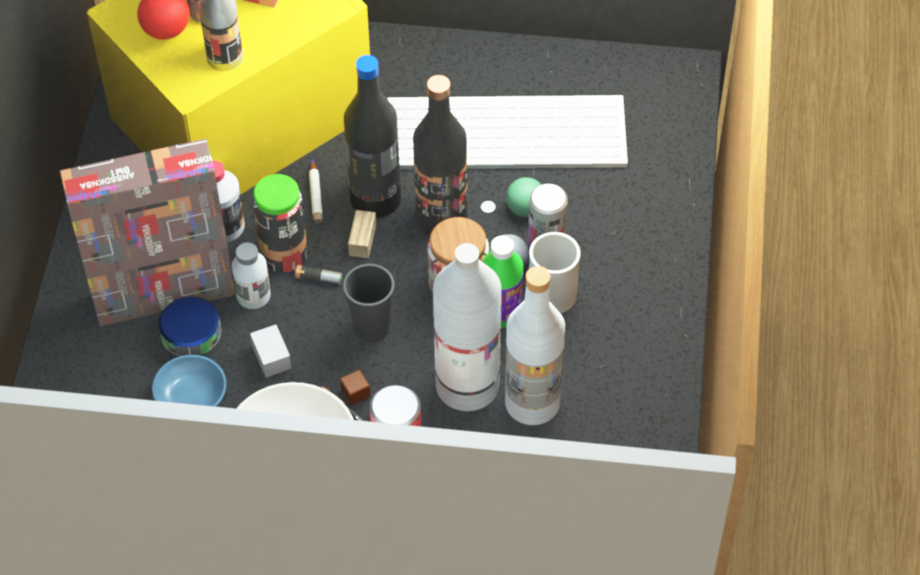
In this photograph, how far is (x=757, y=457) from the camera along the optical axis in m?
3.593

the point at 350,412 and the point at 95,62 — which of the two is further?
the point at 95,62

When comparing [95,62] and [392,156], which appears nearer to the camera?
[392,156]

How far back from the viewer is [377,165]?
293.5 centimetres

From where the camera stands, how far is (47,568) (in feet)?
8.551

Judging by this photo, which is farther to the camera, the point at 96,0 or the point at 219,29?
the point at 96,0

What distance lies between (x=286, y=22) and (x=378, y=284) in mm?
399

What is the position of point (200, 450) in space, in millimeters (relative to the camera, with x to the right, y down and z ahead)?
(-290, 182, 2312)

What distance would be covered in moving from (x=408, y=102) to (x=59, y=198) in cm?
56.7

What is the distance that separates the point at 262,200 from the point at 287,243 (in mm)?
85

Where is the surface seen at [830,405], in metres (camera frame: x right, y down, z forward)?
(0.653, 0.208, 3.652)

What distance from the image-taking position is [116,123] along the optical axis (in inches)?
123.57

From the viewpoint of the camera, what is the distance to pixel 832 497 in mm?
3547

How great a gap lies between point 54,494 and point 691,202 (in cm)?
108.5

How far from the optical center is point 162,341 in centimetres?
290.0

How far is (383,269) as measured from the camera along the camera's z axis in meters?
2.852

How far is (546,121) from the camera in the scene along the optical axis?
3.116 meters
